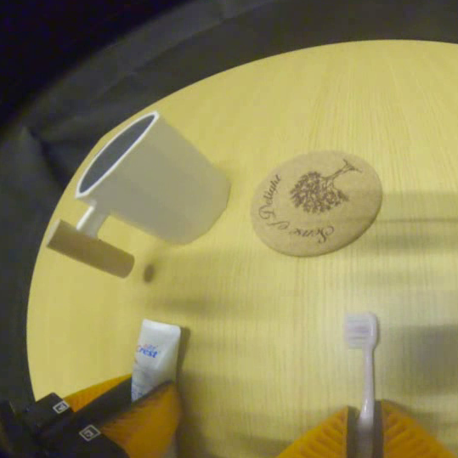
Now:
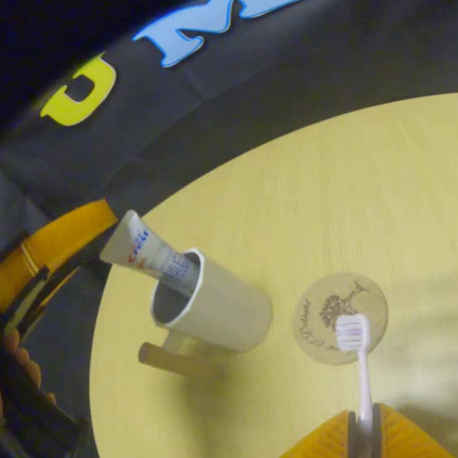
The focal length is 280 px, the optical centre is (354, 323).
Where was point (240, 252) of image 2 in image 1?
[213, 138]
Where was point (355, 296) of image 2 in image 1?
[341, 175]
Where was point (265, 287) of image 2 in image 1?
[231, 168]
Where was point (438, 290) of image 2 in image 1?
[448, 188]
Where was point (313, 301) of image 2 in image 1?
[286, 177]
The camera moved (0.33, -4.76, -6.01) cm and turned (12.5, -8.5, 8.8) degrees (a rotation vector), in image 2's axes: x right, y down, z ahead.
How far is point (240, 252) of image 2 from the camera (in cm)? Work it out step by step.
In image 1: (213, 138)
Lens distortion: too large to triangulate
Depth by eye ≈ 34.0 cm
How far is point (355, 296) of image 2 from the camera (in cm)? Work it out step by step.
In image 1: (341, 175)
Lens distortion: too large to triangulate
Depth by eye ≈ 25.7 cm
